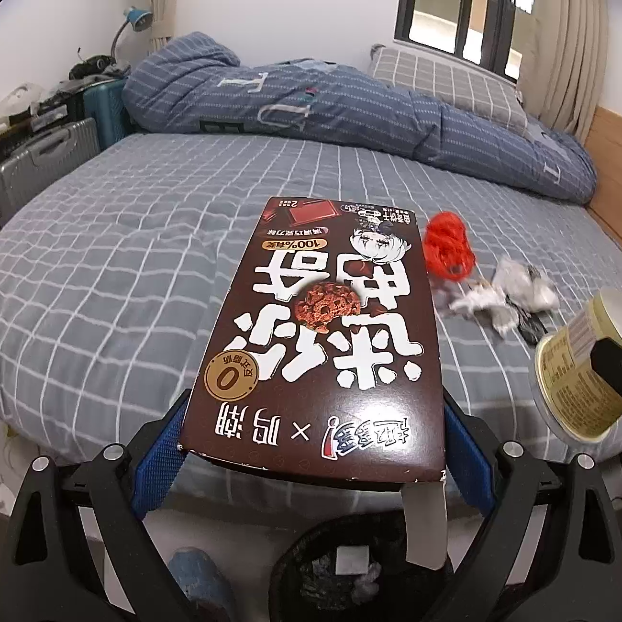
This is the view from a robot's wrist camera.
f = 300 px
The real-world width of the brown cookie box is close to 8.7 centimetres.
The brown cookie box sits 10.9 centimetres from the camera.
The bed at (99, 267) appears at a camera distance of 27.4 centimetres.
